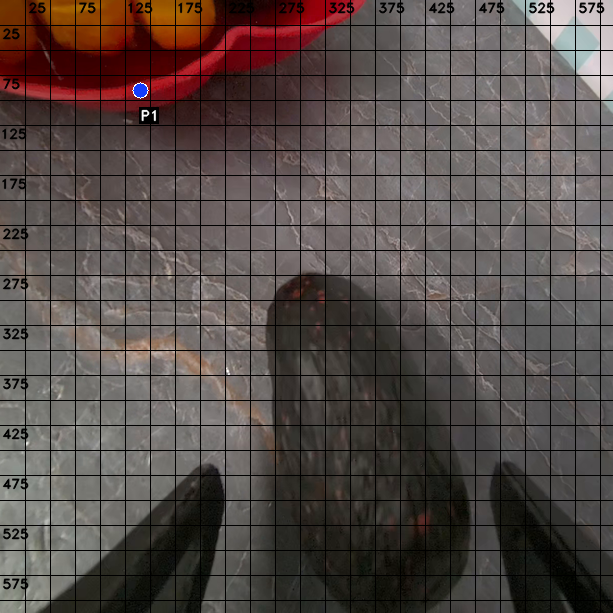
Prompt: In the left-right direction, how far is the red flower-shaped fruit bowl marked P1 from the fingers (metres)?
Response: left 0.062

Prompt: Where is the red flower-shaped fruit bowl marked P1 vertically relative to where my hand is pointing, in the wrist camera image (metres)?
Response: up 0.092

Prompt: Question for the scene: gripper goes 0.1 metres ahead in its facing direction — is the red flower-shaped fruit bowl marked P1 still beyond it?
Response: No.

